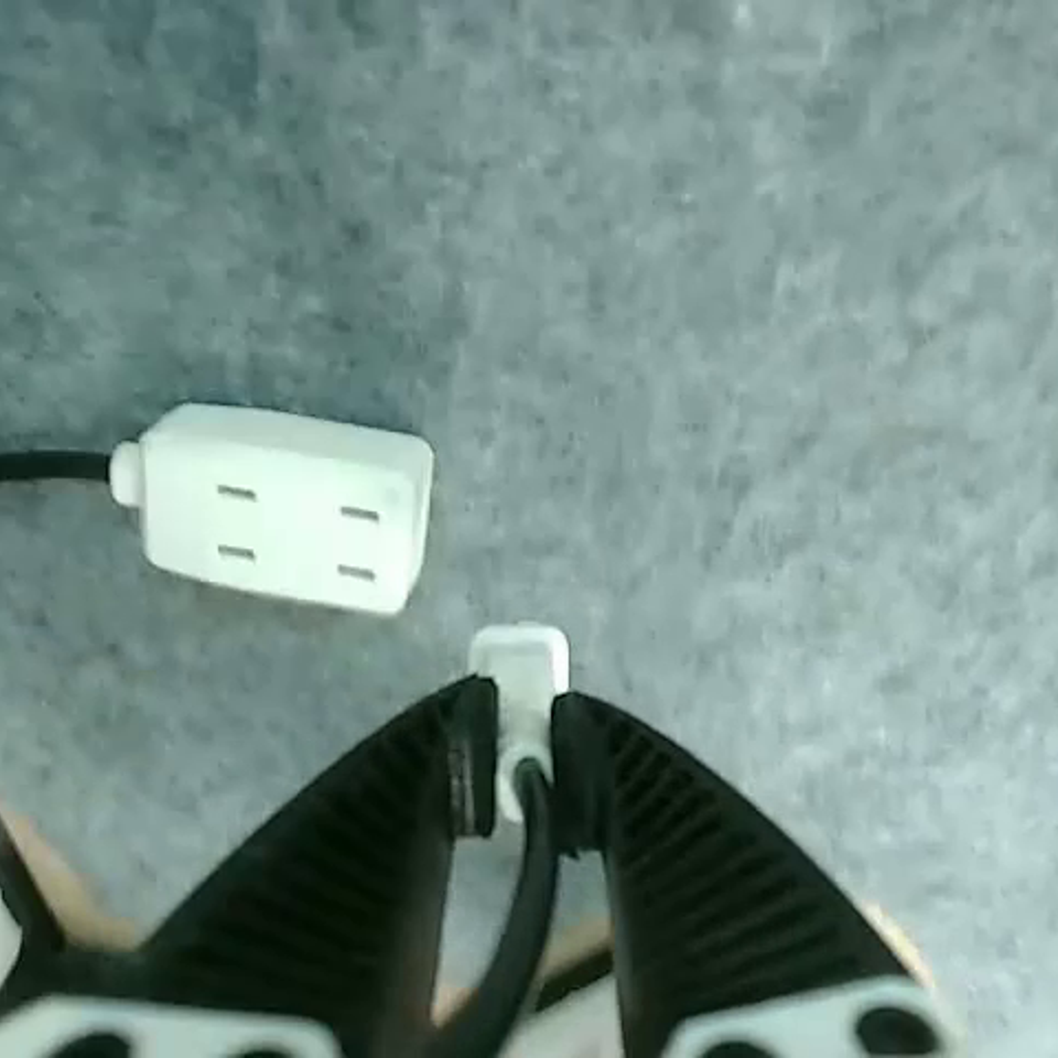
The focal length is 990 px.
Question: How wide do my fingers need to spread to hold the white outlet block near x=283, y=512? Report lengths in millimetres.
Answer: 34 mm or so.

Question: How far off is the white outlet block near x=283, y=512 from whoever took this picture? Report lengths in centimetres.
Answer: 17.9 cm from the camera.

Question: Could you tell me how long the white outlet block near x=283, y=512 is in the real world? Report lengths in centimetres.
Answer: I'd guess 5.8 cm.

